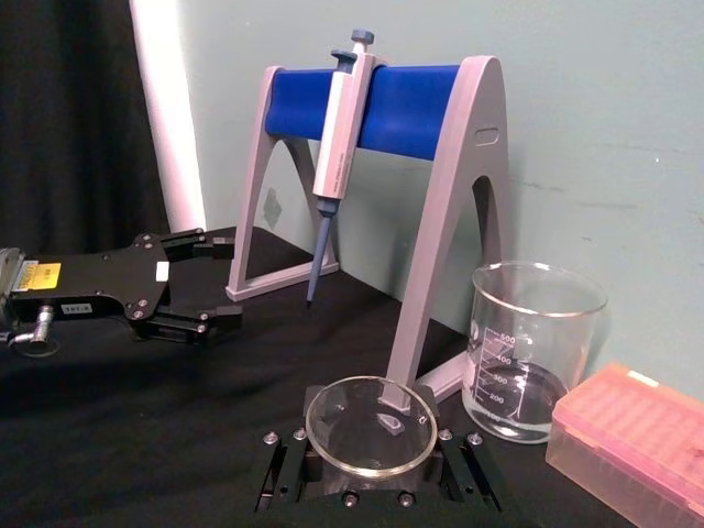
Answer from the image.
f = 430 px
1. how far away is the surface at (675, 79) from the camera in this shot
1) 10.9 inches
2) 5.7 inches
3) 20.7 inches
1
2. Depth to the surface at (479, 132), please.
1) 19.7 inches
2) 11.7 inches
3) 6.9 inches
2
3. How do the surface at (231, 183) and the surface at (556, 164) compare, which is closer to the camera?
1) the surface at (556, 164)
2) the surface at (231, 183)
1
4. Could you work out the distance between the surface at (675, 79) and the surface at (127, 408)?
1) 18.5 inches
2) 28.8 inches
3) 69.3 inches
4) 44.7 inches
1
